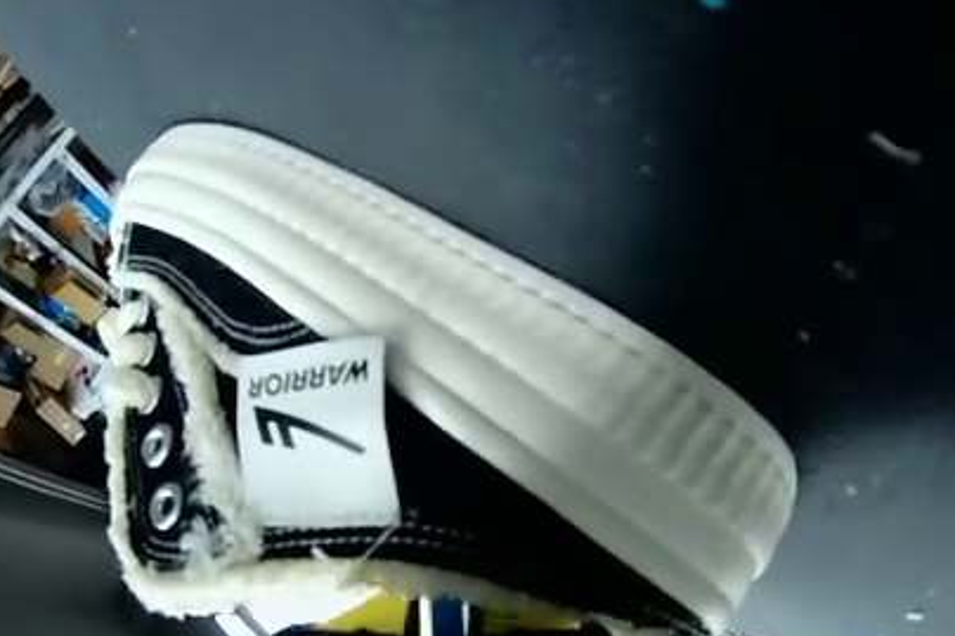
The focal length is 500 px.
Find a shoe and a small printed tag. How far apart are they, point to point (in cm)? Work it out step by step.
Shoe: pixel (570, 471), depth ≈ 8.0 cm
Small printed tag: pixel (313, 438), depth ≈ 9.2 cm
Offset in the image plane ≈ 4.6 cm
Depth offset = 9.2 - 8.0 = 1.2 cm
Straight-line distance = sqrt(offset in the image plane^2 + depth offset^2) = sqrt(4.6^2 + 1.2^2) = 4.8 cm
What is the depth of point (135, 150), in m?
0.227
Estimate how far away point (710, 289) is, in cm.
6.2
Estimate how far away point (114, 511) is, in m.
0.103
